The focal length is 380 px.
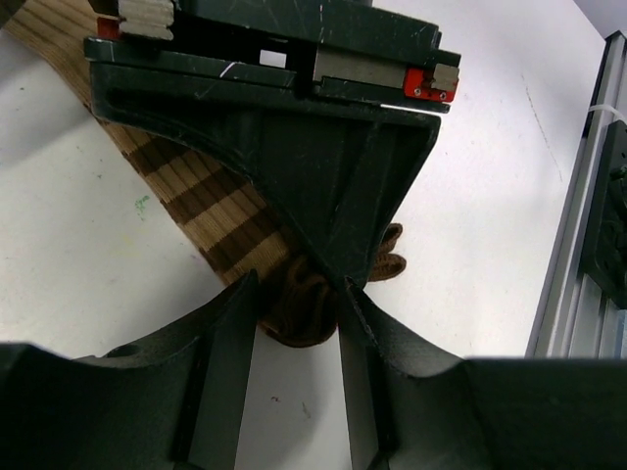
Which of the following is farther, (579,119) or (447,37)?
(579,119)

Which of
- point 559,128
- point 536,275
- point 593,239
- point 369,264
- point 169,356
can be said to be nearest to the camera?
point 169,356

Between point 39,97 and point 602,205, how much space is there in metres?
0.38

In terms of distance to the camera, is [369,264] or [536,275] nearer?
[369,264]

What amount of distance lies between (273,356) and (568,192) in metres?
0.29

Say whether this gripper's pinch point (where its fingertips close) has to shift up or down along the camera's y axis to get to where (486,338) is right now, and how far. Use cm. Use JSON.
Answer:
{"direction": "down", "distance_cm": 4.1}

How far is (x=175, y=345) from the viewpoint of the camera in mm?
78

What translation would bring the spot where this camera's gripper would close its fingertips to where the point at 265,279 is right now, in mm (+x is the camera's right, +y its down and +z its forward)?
(-13, 0, 9)

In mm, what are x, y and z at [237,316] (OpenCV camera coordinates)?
(-21, 22, 109)

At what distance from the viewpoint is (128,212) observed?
14.9 cm

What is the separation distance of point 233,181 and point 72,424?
134 millimetres

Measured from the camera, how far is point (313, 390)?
0.538ft

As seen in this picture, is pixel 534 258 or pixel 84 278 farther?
pixel 534 258

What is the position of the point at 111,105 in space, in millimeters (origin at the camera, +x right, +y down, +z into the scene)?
(-44, -29, 84)

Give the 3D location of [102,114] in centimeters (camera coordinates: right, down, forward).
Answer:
(-4.7, -2.8, 8.5)

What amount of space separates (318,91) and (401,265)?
0.10 m

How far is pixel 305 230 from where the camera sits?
0.13 meters

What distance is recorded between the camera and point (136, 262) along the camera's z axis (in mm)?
145

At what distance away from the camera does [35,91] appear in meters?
0.15

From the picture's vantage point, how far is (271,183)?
11.7cm

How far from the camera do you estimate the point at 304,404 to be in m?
0.16

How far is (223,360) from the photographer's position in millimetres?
94

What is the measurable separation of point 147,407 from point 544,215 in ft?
1.02

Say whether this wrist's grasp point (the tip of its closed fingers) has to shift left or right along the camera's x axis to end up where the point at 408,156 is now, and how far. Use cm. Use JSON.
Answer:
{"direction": "right", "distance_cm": 3.9}

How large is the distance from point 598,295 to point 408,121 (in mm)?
265

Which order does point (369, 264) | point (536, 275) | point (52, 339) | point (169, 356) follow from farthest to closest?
point (536, 275) → point (369, 264) → point (52, 339) → point (169, 356)

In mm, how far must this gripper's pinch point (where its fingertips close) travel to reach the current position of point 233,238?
33
